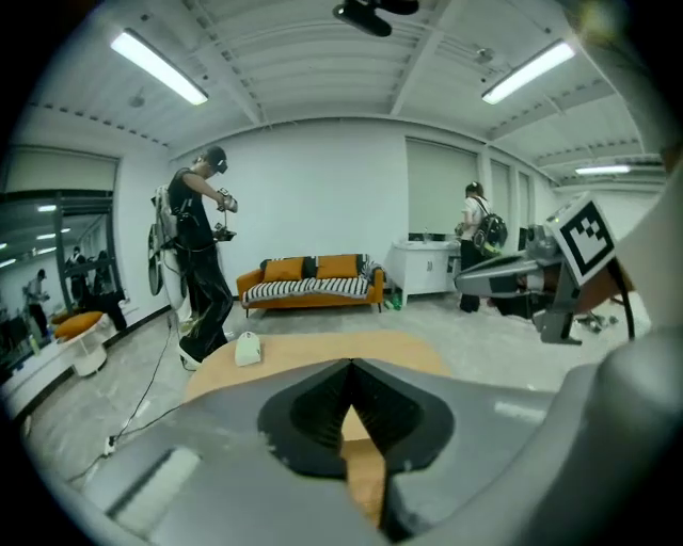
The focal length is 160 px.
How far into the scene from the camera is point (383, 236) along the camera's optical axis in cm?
228.6

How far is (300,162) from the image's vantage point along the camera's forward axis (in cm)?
195.5

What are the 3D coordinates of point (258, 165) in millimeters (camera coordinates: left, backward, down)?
(1287, -1924, -1642)

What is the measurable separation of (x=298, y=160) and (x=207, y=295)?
208.9cm

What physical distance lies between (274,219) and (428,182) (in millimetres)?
2396

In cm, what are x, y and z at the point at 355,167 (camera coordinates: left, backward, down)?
(-13.3, -201.0, -153.9)

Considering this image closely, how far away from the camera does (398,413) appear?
0.199ft

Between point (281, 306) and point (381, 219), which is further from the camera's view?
point (381, 219)

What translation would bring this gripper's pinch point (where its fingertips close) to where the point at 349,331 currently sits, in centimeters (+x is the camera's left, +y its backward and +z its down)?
(-2.3, -146.7, 49.1)

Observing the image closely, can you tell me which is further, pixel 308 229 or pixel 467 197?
pixel 308 229

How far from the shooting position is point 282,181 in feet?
6.614

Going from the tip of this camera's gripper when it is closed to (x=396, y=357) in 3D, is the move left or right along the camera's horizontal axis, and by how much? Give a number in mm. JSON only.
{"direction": "right", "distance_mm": 190}

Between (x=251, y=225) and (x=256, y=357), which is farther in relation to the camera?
(x=251, y=225)

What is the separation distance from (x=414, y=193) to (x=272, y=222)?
215.9 centimetres

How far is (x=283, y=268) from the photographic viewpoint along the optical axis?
6.731ft

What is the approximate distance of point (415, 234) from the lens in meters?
2.360

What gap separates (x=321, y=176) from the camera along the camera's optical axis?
6.647 feet

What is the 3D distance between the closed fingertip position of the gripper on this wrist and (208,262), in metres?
1.180

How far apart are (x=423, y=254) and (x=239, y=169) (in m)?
2.897

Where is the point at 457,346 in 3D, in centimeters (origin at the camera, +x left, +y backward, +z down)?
(-99.8, -122.5, 62.2)

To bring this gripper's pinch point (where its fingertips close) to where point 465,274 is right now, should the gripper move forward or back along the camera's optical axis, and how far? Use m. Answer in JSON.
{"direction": "forward", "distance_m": 0.064}

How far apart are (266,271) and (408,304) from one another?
76.90 inches

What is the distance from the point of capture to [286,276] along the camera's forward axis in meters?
2.005

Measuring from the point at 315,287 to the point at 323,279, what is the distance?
0.201m

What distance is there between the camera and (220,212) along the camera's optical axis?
205.3 centimetres

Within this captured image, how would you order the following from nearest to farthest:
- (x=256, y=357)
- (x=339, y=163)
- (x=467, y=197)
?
(x=256, y=357) < (x=467, y=197) < (x=339, y=163)

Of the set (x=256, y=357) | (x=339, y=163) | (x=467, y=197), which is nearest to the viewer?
(x=256, y=357)
